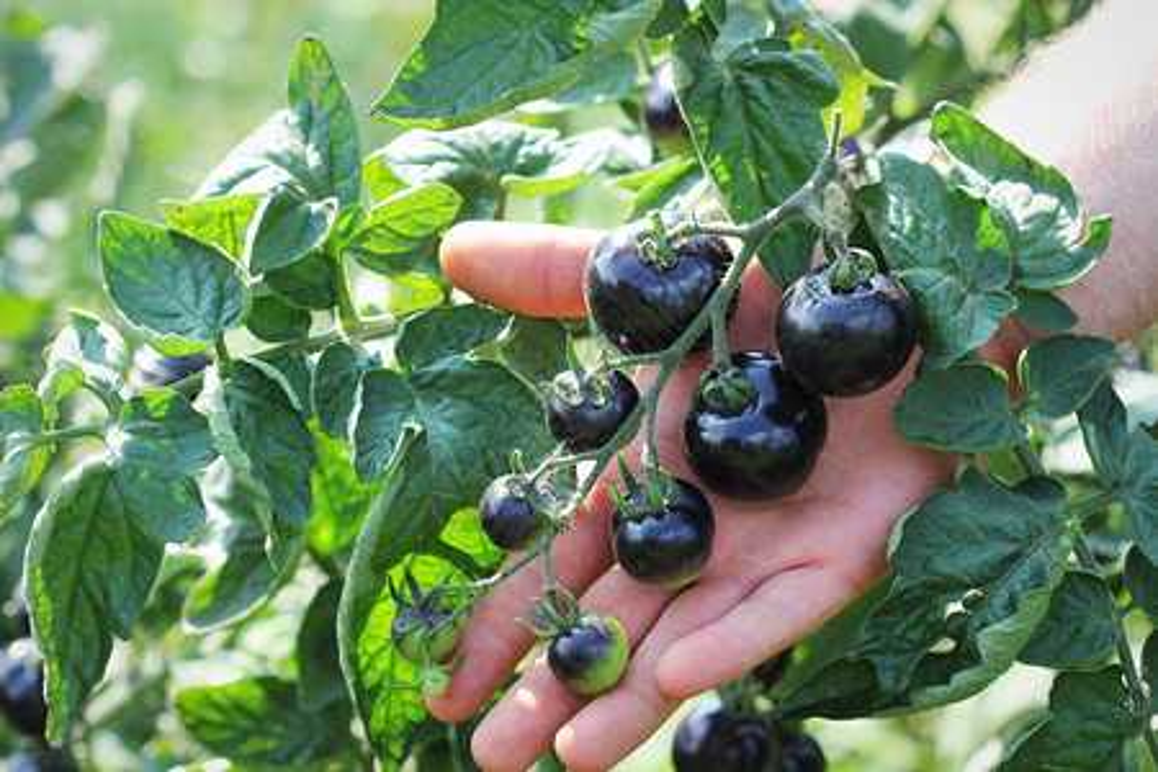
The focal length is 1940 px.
Q1. Point (x=24, y=425) is how far from the camera?
A1. 47.5 centimetres

Q2. Could you work out the distance between point (x=351, y=613) and the cluster of black tomatoes at (x=721, y=415)?
A2. 10.4 centimetres

Q3. Depth estimate for the cluster of black tomatoes at (x=721, y=415), please.
A3. 48.5 centimetres

Q4. Could you estimate how far the green leaf at (x=109, y=546) is from the camera?
A4. 46.5 centimetres

